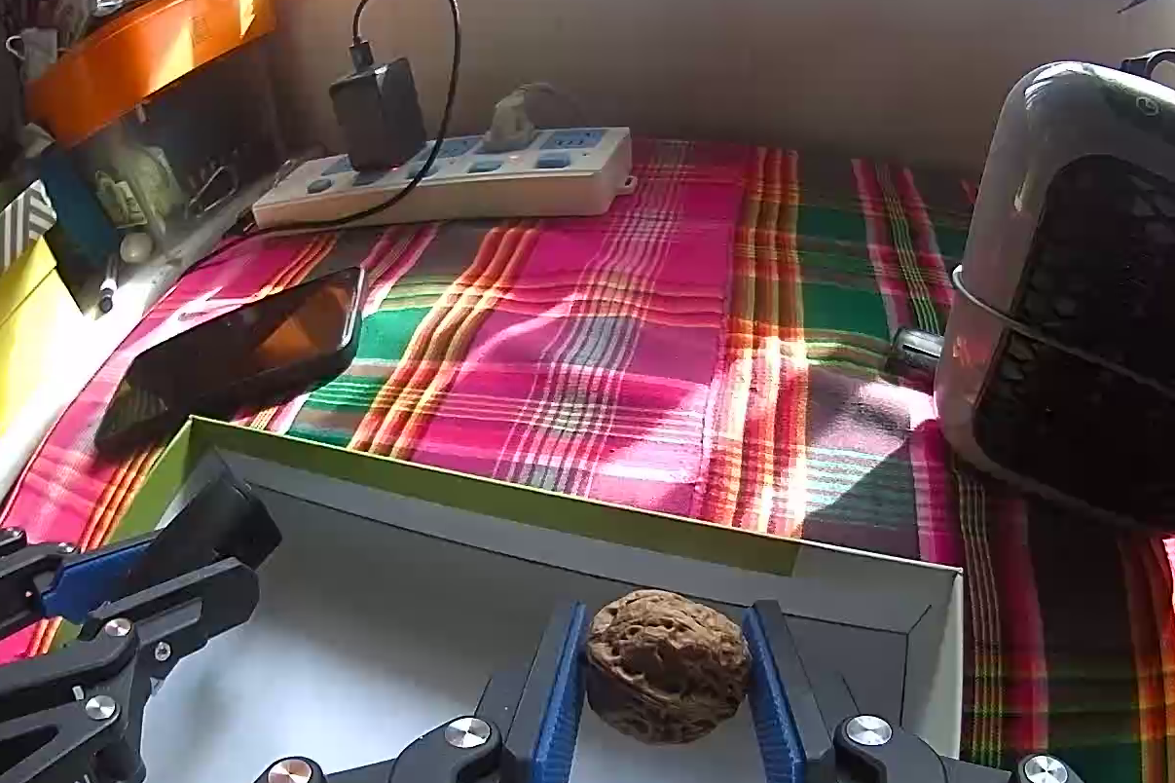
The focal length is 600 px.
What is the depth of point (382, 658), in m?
0.146
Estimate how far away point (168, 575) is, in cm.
11.5
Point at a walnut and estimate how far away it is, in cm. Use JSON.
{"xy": [666, 659], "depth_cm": 9.9}
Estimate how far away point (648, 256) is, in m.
0.265
